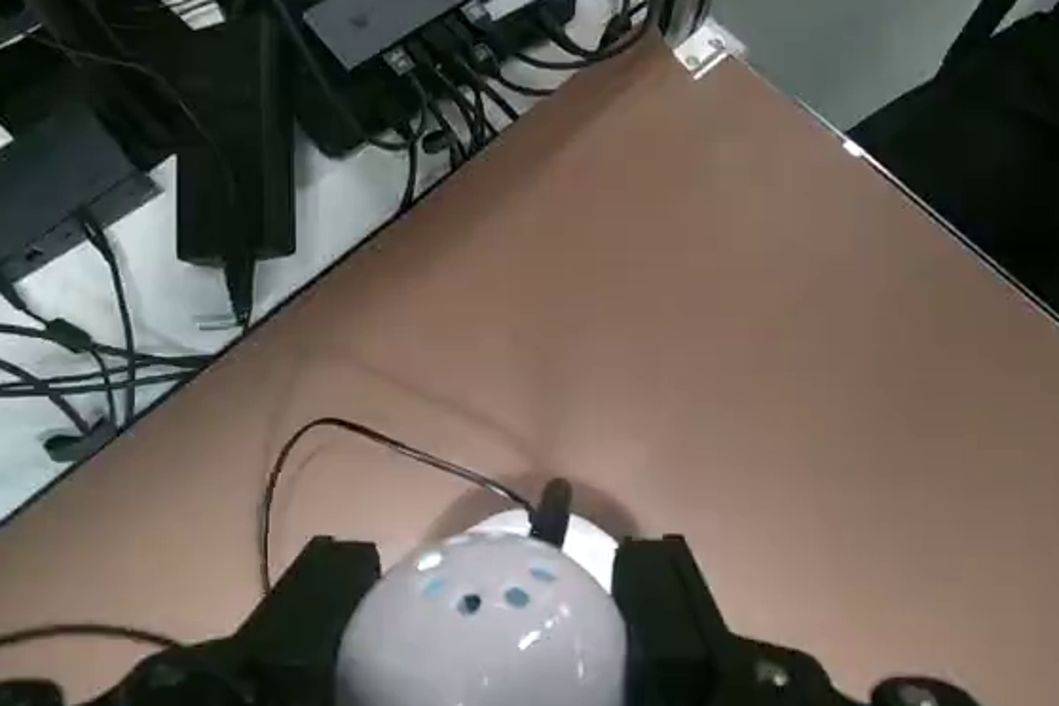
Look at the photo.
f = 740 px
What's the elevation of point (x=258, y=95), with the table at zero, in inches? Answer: Around 2.8 inches.
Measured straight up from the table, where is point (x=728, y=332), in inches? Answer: Around 0.0 inches.
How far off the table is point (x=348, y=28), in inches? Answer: Around 2.7 inches.
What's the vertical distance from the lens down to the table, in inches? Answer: Around 20.8 inches.
